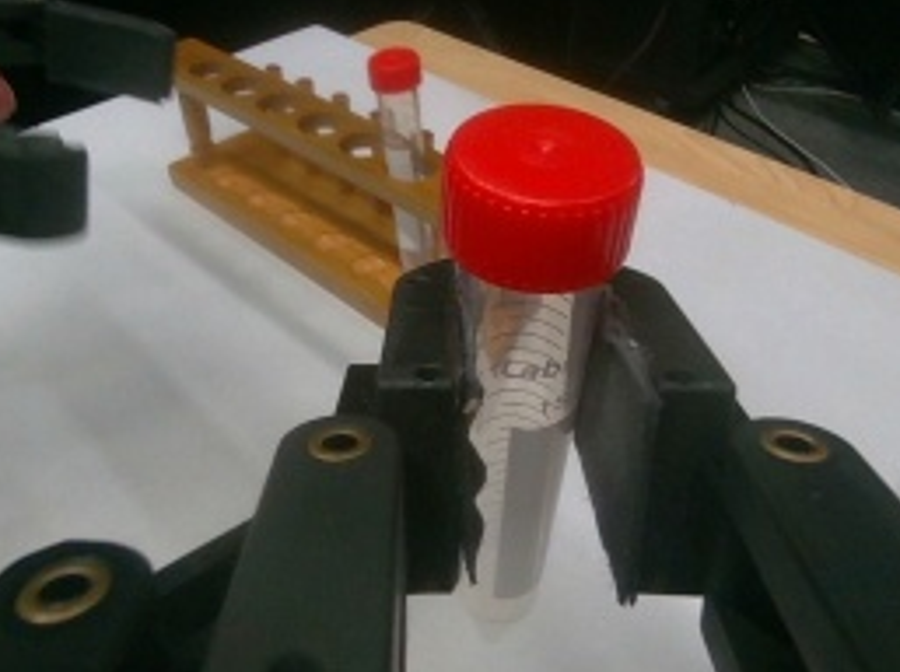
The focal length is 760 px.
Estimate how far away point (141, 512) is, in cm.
29.3
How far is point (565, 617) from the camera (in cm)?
26.0
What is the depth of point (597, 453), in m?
0.087
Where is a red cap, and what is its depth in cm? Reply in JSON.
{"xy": [544, 169], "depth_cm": 6.4}
